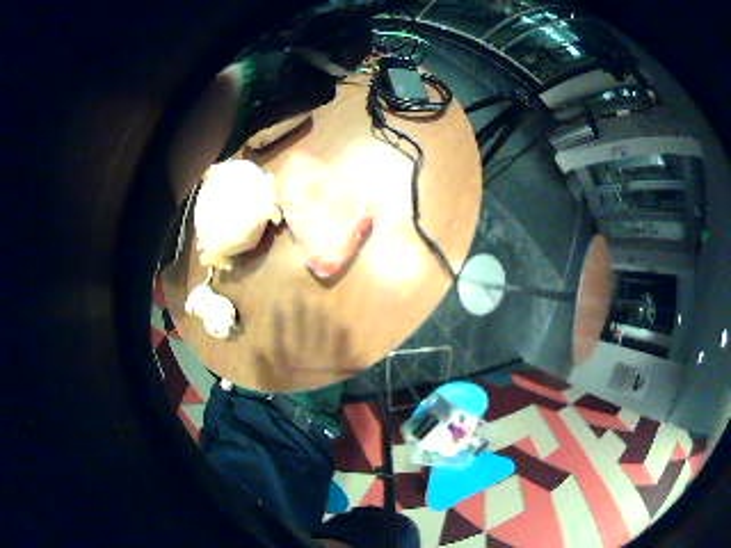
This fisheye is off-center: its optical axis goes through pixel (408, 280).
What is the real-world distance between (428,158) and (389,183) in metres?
0.088

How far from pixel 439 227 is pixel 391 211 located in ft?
0.266

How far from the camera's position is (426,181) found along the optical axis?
25.7 centimetres

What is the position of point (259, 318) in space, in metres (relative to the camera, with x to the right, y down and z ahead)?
(-0.220, 0.057, 0.199)

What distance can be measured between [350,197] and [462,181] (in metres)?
0.197

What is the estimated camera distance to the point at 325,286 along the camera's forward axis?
22.7 centimetres

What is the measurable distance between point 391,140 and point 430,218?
0.149 meters

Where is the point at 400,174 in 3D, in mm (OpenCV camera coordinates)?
(-12, -165, 244)

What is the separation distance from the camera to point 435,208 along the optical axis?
0.266m

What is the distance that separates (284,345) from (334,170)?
27.1 cm

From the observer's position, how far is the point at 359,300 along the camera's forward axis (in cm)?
24.3

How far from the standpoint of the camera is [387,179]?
0.780ft

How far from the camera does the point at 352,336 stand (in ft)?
0.799

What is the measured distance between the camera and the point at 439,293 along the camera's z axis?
283mm

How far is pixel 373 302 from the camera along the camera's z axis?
0.250 m

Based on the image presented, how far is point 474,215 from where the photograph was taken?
292mm

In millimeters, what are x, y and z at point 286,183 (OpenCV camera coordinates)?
(-177, -140, 194)

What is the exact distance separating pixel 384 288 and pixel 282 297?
15.1cm
